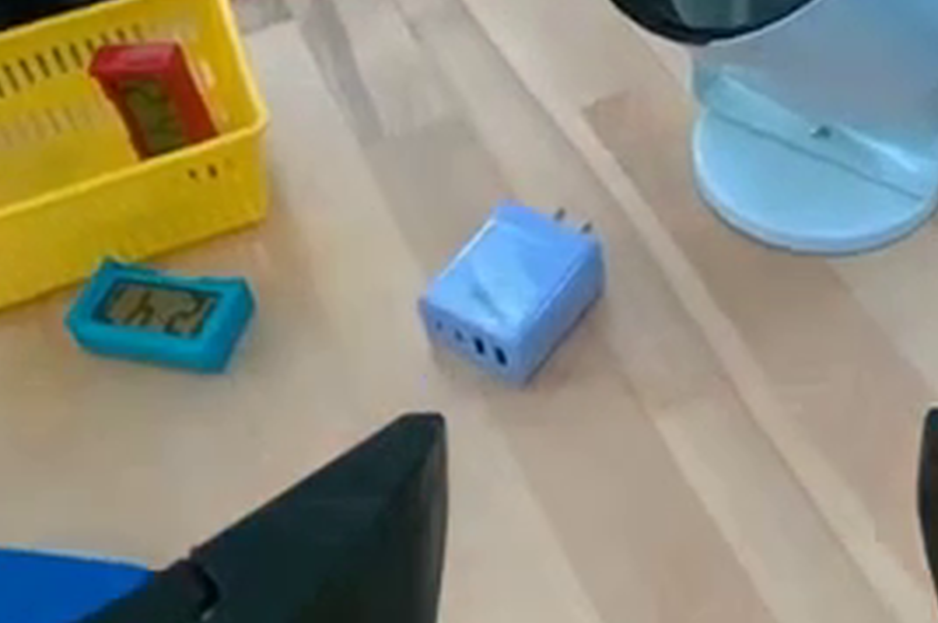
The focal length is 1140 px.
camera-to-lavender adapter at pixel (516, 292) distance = 15.9 inches.
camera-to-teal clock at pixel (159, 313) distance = 17.0 inches.
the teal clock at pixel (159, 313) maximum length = 2.7 inches.
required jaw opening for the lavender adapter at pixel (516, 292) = 2.5 inches.
